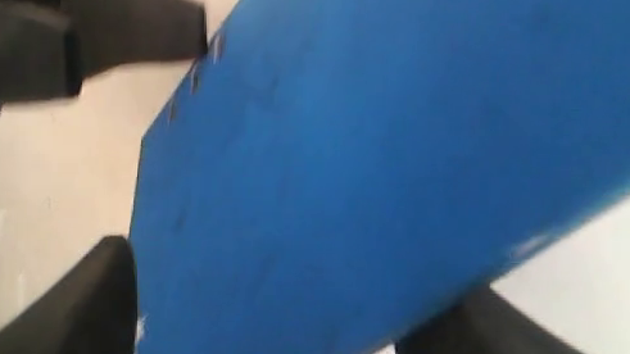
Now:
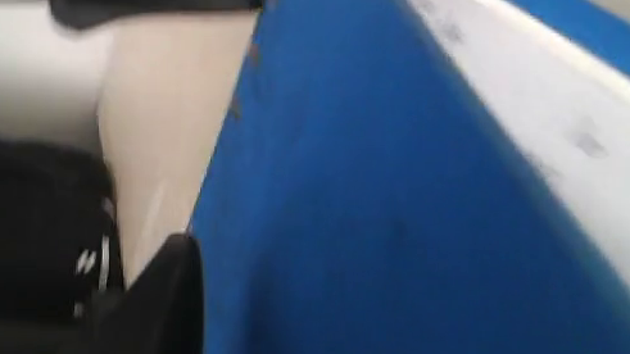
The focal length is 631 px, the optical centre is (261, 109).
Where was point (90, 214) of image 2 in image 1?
out of view
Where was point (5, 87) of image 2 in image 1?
out of view
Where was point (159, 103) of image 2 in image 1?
out of view
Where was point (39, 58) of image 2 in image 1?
out of view
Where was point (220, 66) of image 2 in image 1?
hidden
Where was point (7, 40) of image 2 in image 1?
out of view
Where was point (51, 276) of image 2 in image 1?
out of view
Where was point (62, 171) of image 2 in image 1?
out of view
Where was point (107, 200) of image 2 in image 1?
out of view
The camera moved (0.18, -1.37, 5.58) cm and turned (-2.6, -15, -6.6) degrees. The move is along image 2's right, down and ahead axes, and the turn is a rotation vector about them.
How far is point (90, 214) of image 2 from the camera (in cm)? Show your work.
Same point in image 1: out of view, so can't triangulate
Depth ≈ 55.6 cm
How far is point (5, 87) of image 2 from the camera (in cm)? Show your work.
Same point in image 1: out of view, so can't triangulate
Depth ≈ 75.7 cm
